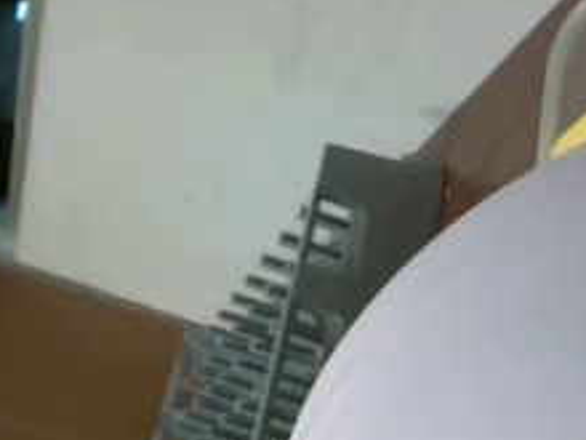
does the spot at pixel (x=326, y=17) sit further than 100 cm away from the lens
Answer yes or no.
No
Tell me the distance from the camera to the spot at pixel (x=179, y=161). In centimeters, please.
91.3
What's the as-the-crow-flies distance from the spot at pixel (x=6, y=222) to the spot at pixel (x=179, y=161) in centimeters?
41.8
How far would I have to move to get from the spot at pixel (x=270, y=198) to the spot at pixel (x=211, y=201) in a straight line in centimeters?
7.5
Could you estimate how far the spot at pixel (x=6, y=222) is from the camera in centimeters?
121.2
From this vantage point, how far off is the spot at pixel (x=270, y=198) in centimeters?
93.2
